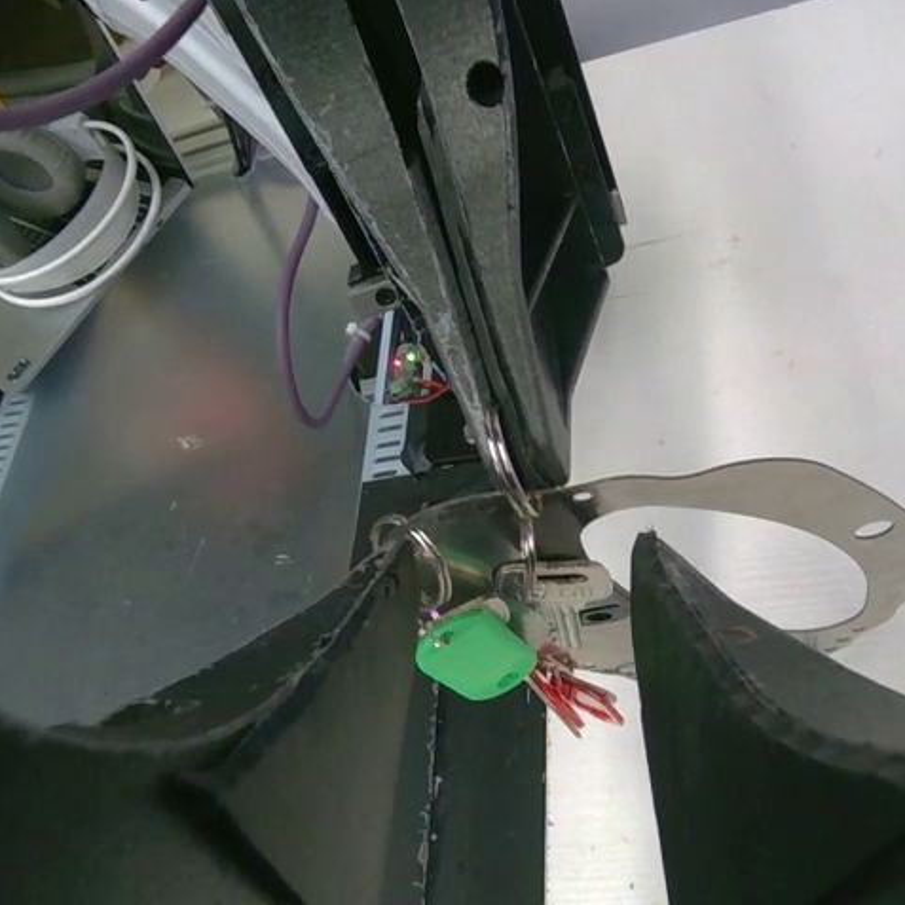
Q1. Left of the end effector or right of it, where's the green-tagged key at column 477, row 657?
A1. left

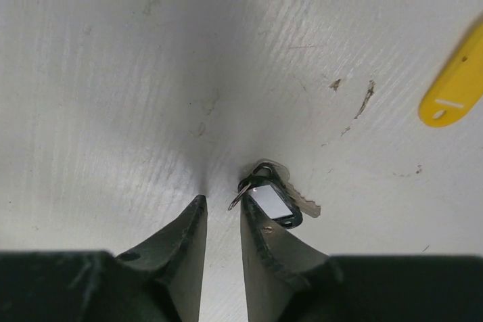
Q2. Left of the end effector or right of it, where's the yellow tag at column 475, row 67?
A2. right

